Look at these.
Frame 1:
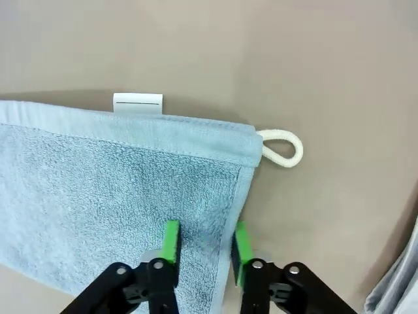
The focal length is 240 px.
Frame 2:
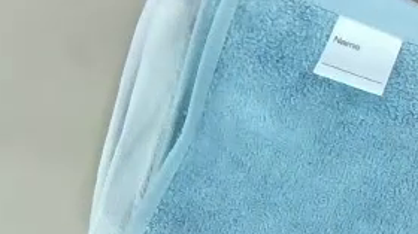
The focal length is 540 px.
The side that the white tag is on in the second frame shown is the right.
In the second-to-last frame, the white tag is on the left.
